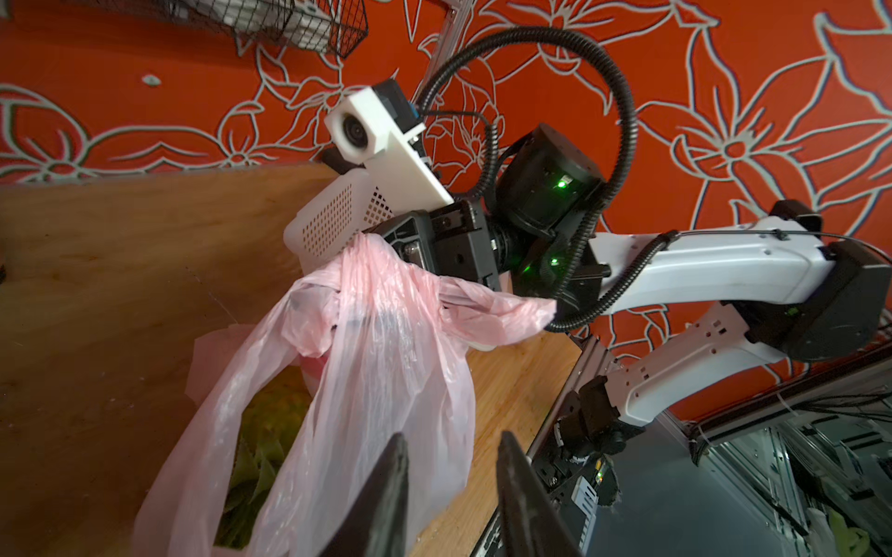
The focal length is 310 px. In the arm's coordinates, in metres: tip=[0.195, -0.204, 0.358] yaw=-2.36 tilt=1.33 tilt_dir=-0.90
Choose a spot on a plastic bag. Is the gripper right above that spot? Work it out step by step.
Plastic bag: at (397, 320)
Spot straight below the gripper: below the image
Gap right in the image ~ -0.016 m
Gap up in the image ~ 0.064 m
Image right, in the arm's axes = (cos(yaw), sin(yaw)) = (cos(-2.36), sin(-2.36)) = (-0.710, -0.704)
Image up, in the arm's axes = (-sin(yaw), cos(yaw)) = (0.704, -0.710)
Move = gap right * image right + gap up * image up = -0.016 * (-0.710, -0.704) + 0.064 * (0.704, -0.710) = (0.056, -0.034) m
New position = tip + move = (0.195, -0.204) + (0.056, -0.034) = (0.251, -0.238) m
Length of the move = sqrt(0.056**2 + (-0.034)**2) = 0.066 m
Lined up (within 0.02 m)? 0.066 >= 0.02, so no
